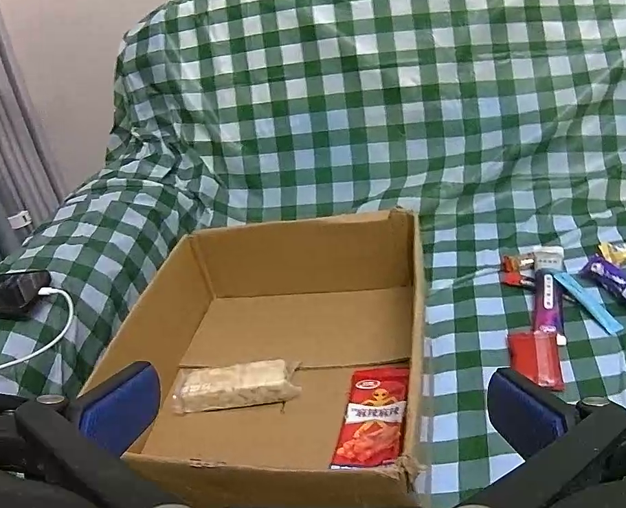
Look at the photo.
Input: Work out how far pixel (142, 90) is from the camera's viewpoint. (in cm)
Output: 82.5
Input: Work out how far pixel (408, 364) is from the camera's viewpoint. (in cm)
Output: 48.1
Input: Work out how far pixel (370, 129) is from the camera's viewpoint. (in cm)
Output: 76.4
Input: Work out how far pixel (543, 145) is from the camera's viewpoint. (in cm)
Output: 67.9
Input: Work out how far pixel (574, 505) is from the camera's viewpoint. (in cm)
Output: 5.5
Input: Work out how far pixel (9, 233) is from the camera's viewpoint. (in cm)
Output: 91.9
